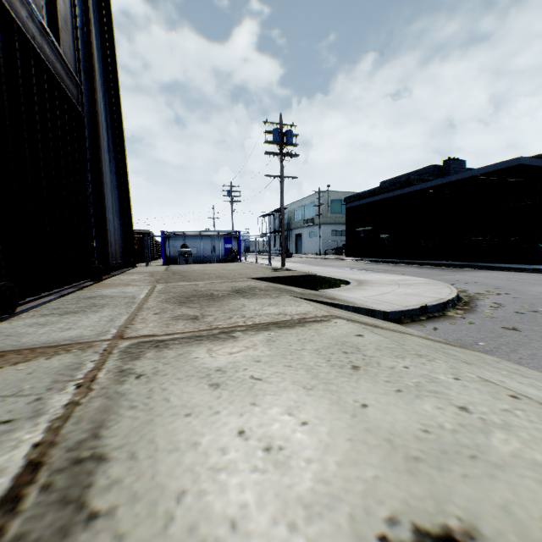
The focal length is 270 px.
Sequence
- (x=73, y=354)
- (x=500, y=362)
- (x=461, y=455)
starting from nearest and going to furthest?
(x=461, y=455) → (x=73, y=354) → (x=500, y=362)

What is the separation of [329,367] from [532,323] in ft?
18.2

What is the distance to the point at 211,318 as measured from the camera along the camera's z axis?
3.16 m

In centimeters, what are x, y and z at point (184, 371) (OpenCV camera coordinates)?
(-58, 67, 181)

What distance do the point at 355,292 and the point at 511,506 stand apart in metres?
7.02

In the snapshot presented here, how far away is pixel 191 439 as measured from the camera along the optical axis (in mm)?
1157

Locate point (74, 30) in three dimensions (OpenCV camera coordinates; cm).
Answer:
(-495, -605, 681)

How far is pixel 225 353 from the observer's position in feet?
6.88

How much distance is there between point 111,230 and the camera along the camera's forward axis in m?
10.3

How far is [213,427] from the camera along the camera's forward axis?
1.23m

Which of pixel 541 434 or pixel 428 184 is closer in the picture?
pixel 541 434

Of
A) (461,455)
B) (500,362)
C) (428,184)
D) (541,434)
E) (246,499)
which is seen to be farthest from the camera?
(428,184)

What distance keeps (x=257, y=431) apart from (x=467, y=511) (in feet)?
2.49

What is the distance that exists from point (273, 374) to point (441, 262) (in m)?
21.9

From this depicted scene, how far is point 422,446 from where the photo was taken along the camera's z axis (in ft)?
3.55

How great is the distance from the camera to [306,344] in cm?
226

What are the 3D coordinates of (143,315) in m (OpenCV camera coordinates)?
(-1.60, 0.56, 3.40)

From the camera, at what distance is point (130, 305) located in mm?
4059

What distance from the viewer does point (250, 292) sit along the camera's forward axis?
4.98m

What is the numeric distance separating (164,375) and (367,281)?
922cm

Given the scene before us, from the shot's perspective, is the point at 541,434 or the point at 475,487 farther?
the point at 541,434

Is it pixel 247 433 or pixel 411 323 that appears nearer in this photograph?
pixel 247 433

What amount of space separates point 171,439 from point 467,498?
43.0 inches
